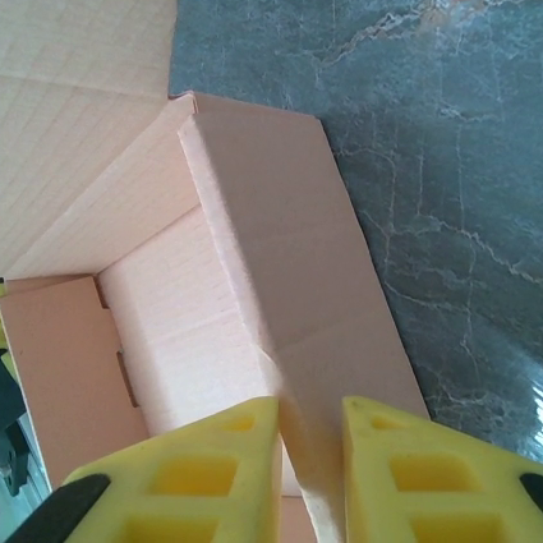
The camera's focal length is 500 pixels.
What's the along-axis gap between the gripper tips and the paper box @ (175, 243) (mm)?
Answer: around 85 mm
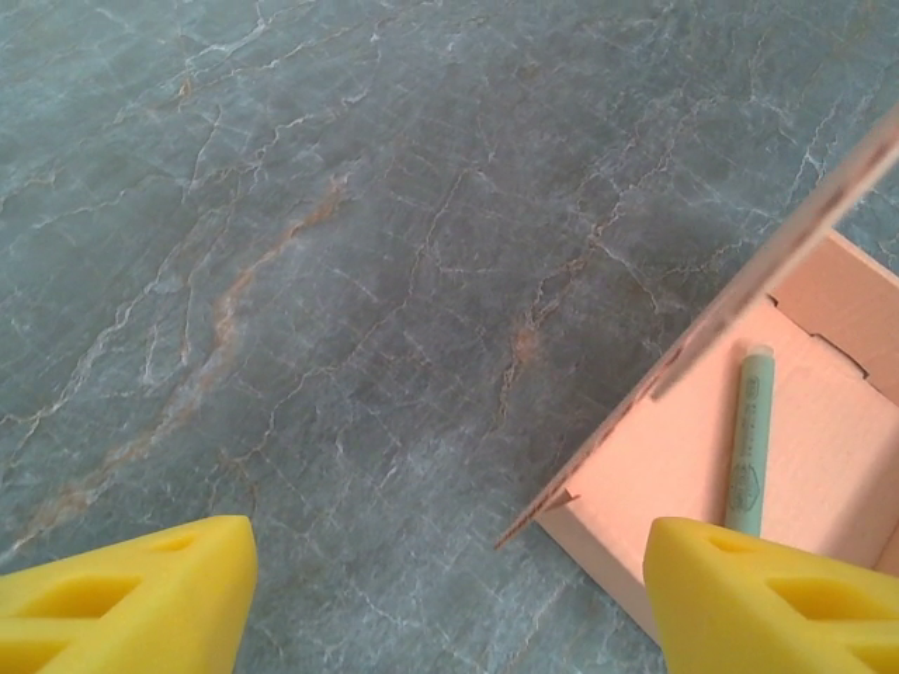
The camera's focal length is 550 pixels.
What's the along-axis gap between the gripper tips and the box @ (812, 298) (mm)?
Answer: around 142 mm
